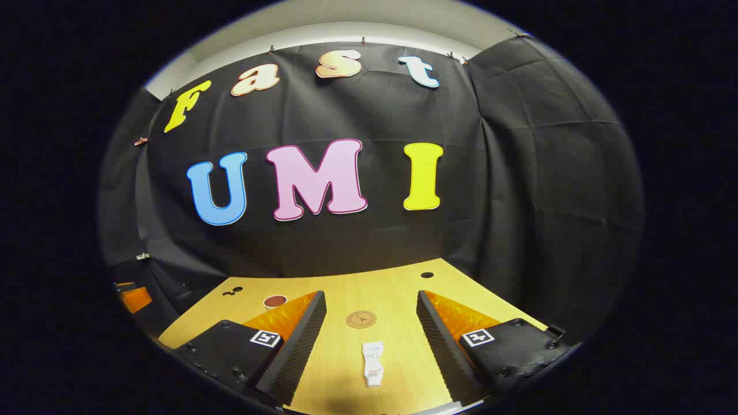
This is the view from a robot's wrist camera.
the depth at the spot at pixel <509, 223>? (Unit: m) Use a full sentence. Looking through the camera, the spot at pixel <509, 223> is about 0.644 m away.
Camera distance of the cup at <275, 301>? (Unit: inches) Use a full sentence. From the viewpoint of this photo, the cup at <275, 301> is 17.4 in away.
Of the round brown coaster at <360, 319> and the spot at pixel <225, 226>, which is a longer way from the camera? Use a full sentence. Ranking the round brown coaster at <360, 319> and the spot at pixel <225, 226> by depth, the farther comes out as the spot at pixel <225, 226>.
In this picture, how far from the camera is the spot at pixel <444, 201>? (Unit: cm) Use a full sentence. In this image, the depth of the spot at pixel <444, 201> is roughly 77.9 cm.
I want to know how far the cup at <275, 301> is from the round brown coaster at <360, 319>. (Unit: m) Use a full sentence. Taking depth into account, the cup at <275, 301> and the round brown coaster at <360, 319> are 0.262 m apart.
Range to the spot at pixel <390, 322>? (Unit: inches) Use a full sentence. Seen from the camera, the spot at pixel <390, 322> lies at a depth of 17.5 in.
